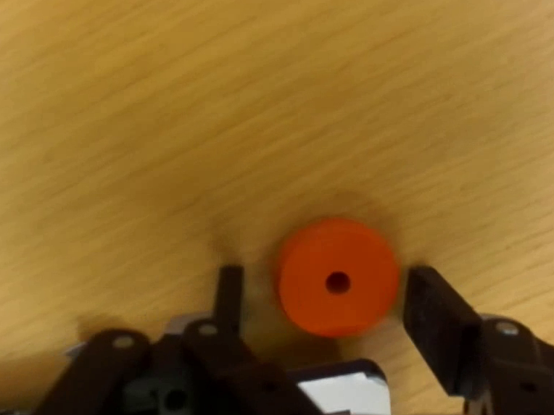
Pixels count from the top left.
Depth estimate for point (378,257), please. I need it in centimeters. Around 15.8 centimeters.
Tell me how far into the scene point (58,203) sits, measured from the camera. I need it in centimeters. It's 15.1 centimeters away.
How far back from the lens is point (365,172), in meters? I'd estimate 0.158 meters.
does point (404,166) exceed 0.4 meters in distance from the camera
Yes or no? No.
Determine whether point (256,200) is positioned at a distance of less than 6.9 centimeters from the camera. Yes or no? No.
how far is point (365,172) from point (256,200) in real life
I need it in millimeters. approx 33 millimeters
